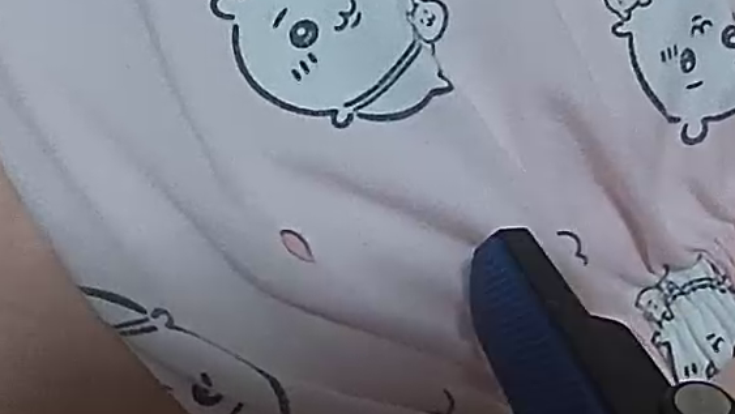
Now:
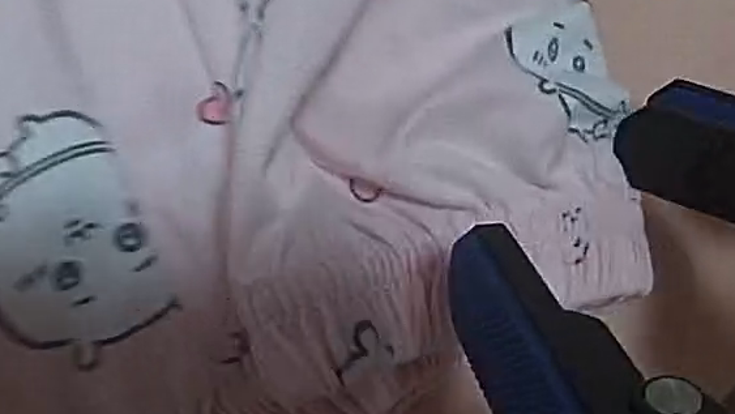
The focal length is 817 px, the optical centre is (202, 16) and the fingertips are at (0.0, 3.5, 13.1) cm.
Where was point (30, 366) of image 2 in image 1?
[656, 130]
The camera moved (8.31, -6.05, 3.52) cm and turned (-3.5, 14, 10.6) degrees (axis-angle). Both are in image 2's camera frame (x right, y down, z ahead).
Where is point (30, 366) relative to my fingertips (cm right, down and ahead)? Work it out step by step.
In image 1: (656, 130)
Lens distortion: too large to triangulate
Depth ≈ 12.5 cm
Right of the camera ≈ -2.9 cm
Down from the camera ≈ 5.8 cm
Offset = (right, down, depth) - fingertips = (-2.9, 5.8, 12.5) - (0.0, 3.5, 13.1) = (-2.9, 2.3, -0.6) cm
If I closed now, would that point be between the fingertips? no
